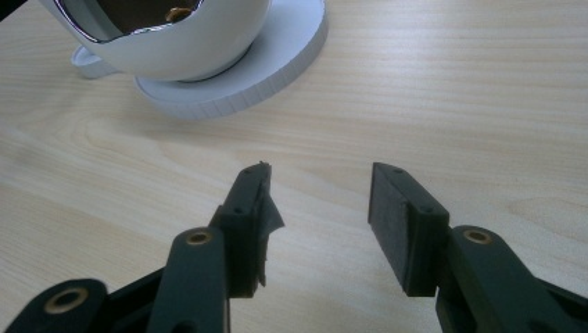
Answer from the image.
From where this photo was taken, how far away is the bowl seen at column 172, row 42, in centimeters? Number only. 16.5
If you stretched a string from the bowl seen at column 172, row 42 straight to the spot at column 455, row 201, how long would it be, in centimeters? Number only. 16.7
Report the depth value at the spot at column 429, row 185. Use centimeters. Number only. 14.7
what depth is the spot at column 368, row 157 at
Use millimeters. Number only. 165
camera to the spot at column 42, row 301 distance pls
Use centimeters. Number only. 5.3
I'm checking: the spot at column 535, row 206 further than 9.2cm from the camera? Yes
